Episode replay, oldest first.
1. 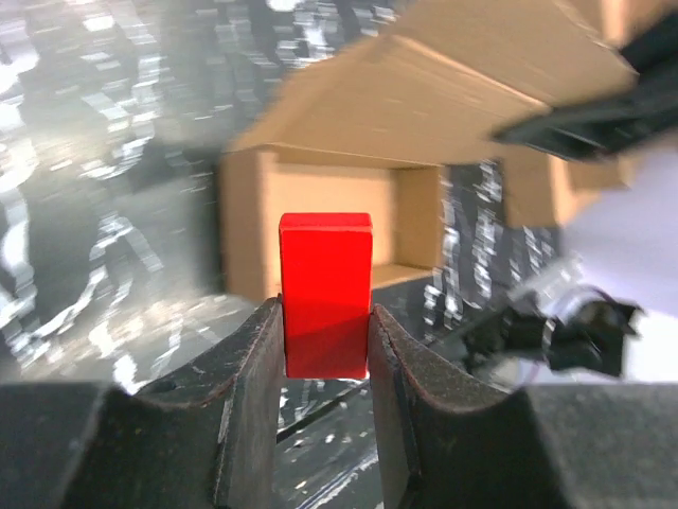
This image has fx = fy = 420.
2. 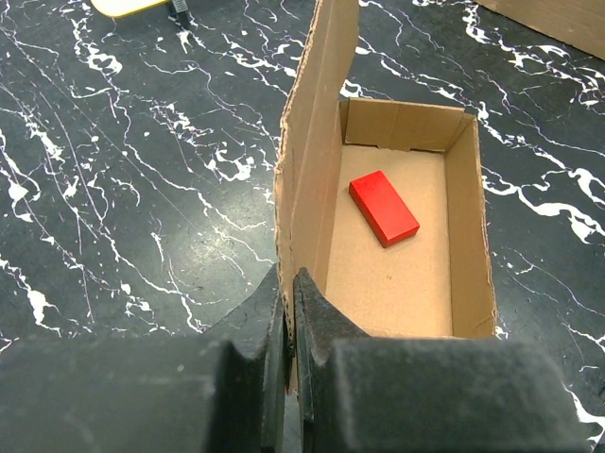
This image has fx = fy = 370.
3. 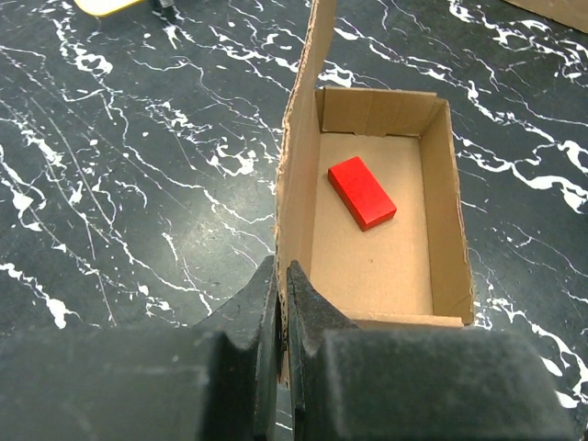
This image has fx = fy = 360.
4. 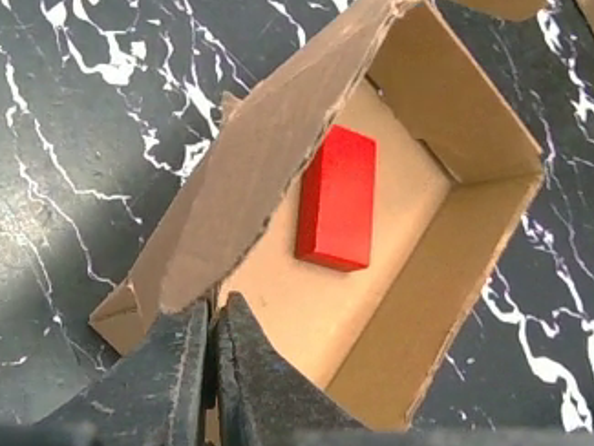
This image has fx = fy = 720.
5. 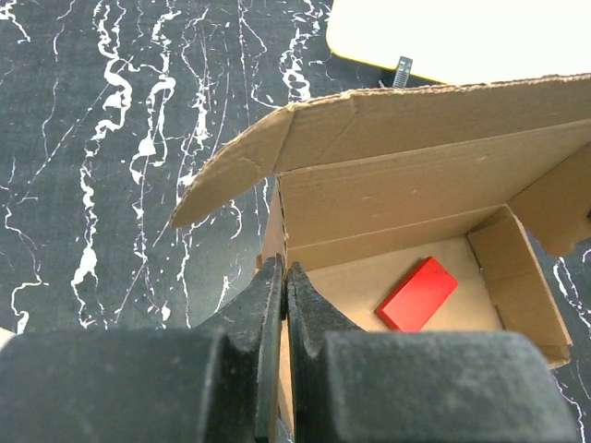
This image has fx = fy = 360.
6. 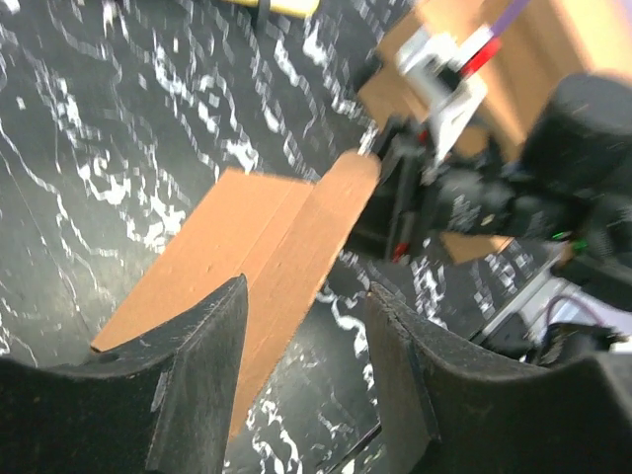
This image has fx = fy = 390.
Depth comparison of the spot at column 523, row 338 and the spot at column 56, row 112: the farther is the spot at column 523, row 338.
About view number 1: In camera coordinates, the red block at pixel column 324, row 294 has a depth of 5.2 in.
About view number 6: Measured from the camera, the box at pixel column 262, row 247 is 10.3 in away.
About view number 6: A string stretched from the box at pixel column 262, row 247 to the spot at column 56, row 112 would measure 8.9 in.
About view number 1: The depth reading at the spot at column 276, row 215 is 11.9 in.
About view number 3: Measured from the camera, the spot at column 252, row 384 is 2.0 in away.
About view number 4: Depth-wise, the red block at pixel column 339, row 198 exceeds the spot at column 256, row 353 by 7.5 in.
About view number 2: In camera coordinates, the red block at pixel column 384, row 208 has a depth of 11.1 in.
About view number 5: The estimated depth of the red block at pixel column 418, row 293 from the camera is 10.0 in.
